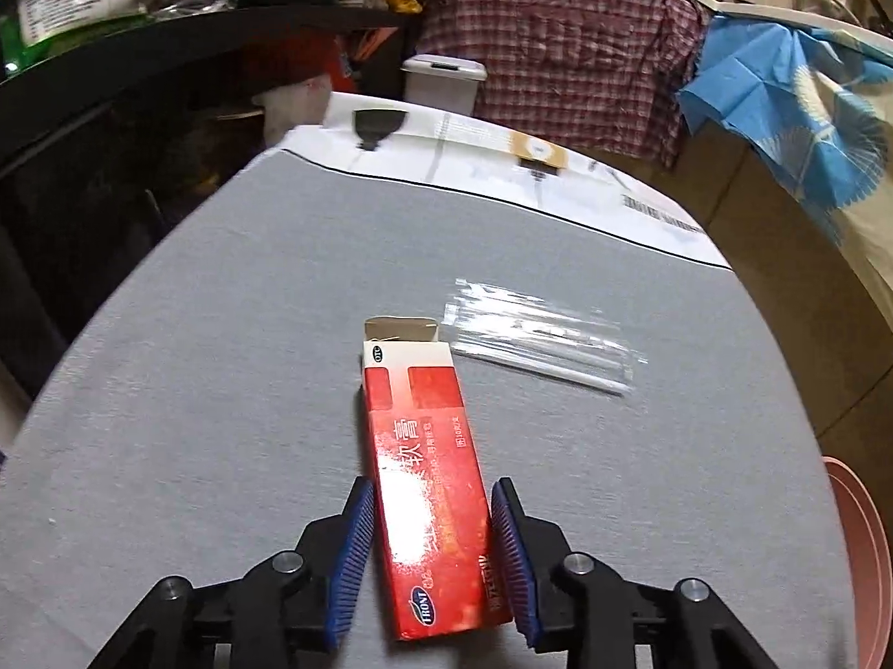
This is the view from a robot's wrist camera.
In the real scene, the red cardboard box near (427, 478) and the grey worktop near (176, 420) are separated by 10.7 centimeters, point to point.
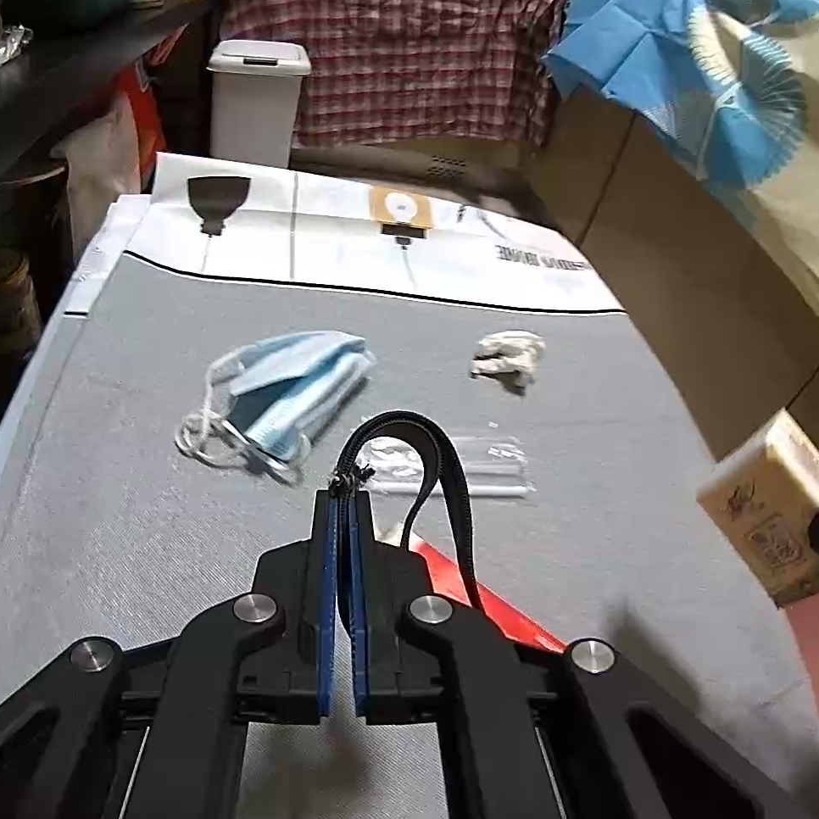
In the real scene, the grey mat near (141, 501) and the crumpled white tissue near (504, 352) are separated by 25.1 centimeters, point to point.
